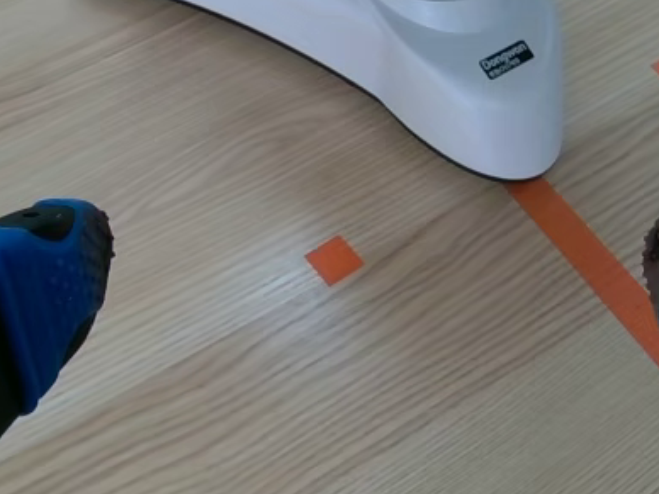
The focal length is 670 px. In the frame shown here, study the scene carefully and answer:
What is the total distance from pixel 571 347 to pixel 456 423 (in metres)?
0.062

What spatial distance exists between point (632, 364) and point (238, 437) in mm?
170

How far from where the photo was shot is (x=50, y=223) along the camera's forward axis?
0.315 ft

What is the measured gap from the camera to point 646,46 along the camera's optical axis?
36.7 centimetres

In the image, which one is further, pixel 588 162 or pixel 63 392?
pixel 588 162

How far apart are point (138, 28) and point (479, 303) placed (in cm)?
24.5

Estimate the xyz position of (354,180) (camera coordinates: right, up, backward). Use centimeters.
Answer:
(1.2, 3.3, -33.1)

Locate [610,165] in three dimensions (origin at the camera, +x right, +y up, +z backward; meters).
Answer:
(0.140, 0.041, -0.333)

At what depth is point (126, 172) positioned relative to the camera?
33.5 centimetres

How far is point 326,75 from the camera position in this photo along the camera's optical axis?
0.362m

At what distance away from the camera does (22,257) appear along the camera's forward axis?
0.087 m

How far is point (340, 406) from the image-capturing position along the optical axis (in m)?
0.281

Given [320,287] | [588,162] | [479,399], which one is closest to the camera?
[479,399]

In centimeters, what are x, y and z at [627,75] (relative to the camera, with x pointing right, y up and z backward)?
(16.1, 9.3, -35.8)

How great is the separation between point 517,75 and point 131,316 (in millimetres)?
204

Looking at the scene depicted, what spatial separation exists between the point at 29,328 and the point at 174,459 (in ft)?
0.647

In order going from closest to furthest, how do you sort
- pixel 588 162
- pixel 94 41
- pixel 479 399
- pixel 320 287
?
pixel 479 399 < pixel 320 287 < pixel 588 162 < pixel 94 41

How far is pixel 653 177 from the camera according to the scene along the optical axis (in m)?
0.329

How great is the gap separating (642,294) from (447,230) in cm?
9.1

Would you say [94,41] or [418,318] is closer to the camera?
[418,318]

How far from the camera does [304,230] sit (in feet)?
1.045

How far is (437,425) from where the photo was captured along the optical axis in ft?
0.907

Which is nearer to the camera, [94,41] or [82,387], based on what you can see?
[82,387]
